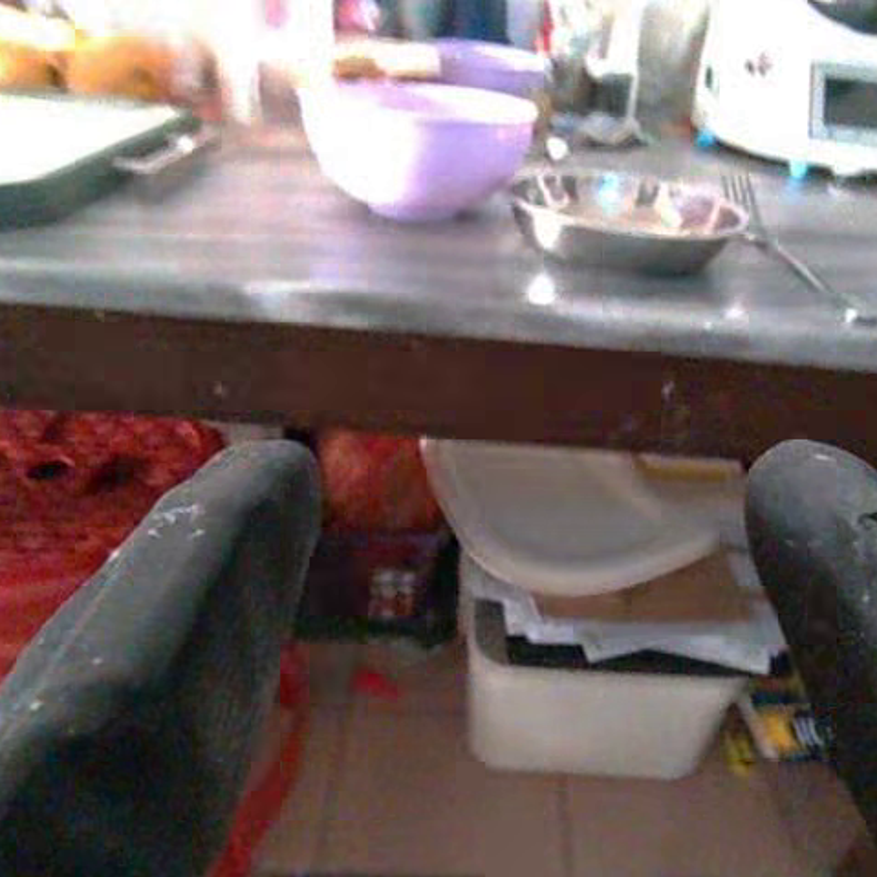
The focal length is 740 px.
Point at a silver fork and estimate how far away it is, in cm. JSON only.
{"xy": [808, 275], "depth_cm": 41.7}
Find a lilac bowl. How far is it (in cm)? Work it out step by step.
Pixel: (414, 151)
Opposite edges: (313, 151), (526, 151)
Span in pixels = 526 - 313 = 213 px
Actual span ≈ 12.0 cm
Distance from the camera = focal length * actual span / span in pixels = 740 * 12.0 / 213 = 41.7 cm
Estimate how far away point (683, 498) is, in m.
0.922
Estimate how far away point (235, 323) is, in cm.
34.3
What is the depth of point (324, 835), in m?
0.838
